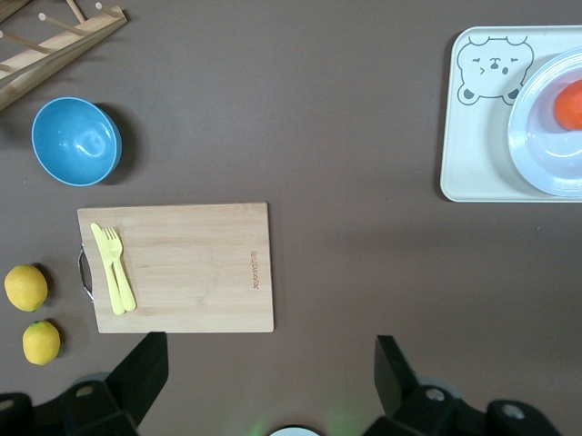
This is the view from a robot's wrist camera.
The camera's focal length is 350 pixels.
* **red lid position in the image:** Not in this picture
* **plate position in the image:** (542, 146)
